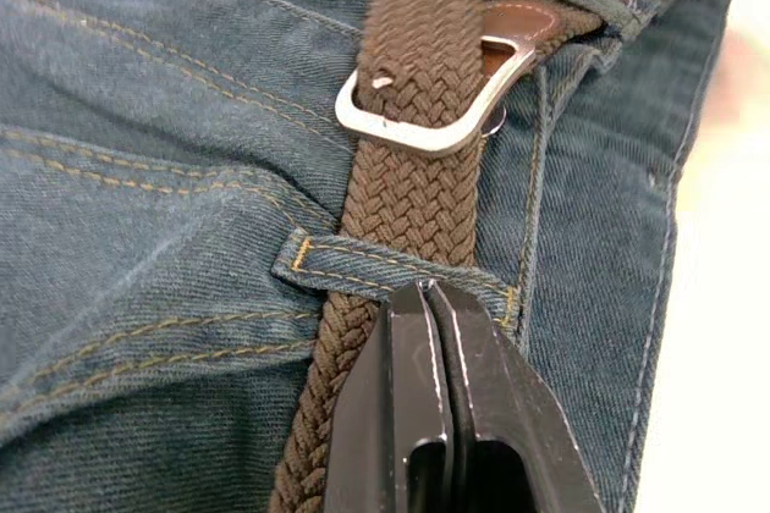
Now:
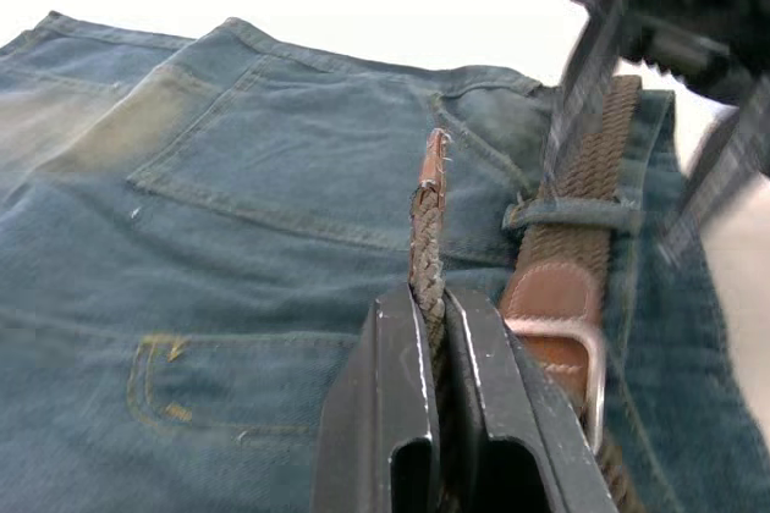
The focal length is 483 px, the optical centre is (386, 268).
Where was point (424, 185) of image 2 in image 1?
moved
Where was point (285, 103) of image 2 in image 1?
out of view
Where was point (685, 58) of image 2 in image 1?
out of view
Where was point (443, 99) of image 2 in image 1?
out of view
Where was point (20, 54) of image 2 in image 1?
out of view
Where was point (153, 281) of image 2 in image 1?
out of view
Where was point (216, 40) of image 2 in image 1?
out of view
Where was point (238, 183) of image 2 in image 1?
out of view
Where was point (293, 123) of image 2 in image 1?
out of view
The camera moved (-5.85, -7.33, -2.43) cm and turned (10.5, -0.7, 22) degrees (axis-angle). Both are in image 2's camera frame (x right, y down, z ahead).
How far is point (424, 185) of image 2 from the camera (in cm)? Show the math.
Same point in image 1: it moved, so can't triangulate
Estimated depth ≈ 10.2 cm
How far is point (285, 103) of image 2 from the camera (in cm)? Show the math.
Same point in image 1: out of view, so can't triangulate
Estimated depth ≈ 30.7 cm
